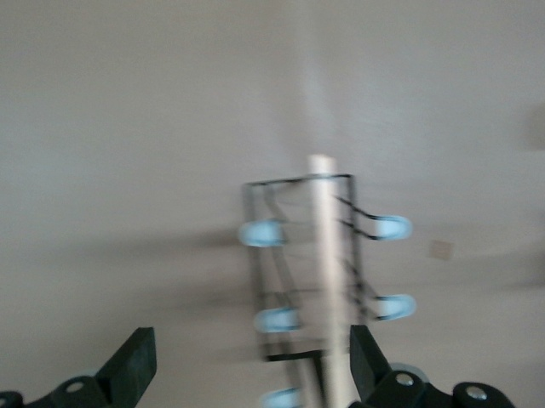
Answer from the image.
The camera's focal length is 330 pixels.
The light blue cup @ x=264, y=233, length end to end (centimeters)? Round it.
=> 5 centimeters, roughly.
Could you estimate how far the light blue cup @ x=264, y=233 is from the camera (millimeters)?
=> About 416 millimeters from the camera.
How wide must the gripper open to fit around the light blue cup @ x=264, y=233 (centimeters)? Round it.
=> Best guess: 3 centimeters.
